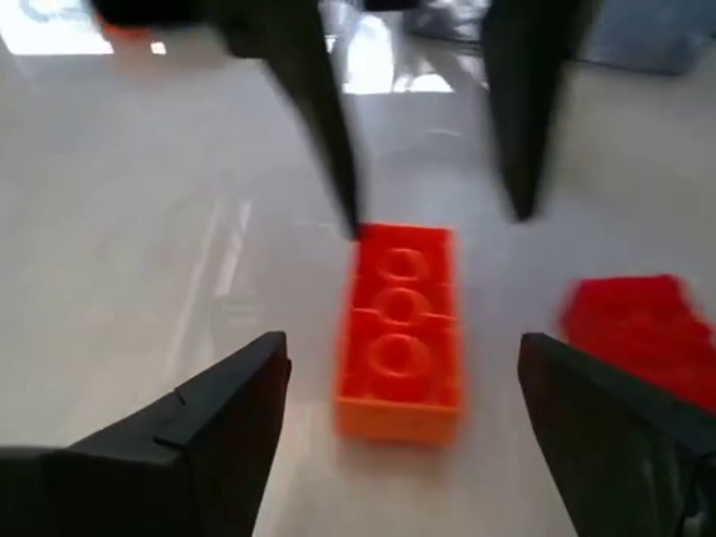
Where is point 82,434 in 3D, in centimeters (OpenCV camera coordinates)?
(-7.6, 4.6, 12.9)

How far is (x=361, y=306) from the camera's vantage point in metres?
0.131

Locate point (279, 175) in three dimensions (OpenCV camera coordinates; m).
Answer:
(-0.034, -0.040, 0.209)

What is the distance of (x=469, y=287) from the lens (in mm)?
167

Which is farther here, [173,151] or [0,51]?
[0,51]

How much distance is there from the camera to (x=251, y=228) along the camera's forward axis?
18.6 centimetres

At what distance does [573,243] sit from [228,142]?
0.156 metres

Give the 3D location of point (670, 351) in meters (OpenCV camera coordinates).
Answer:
(0.081, 0.021, 0.126)

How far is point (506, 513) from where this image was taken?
0.388ft

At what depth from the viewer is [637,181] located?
209 mm

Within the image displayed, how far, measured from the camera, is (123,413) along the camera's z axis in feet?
0.439

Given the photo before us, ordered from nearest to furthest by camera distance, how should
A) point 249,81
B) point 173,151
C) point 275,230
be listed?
point 275,230 < point 173,151 < point 249,81

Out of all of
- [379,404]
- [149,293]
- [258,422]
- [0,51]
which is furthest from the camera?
[0,51]

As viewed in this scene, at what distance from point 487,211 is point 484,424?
3.59 inches

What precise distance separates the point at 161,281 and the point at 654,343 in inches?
6.02

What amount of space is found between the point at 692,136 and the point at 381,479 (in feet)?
0.727

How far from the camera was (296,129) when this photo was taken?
234 millimetres

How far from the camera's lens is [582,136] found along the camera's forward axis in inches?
9.13

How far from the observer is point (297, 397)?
0.454 ft

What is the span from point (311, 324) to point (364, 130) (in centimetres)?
11.6

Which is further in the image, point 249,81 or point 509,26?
point 249,81

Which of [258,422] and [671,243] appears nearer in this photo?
[258,422]

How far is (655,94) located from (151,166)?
10.18 inches
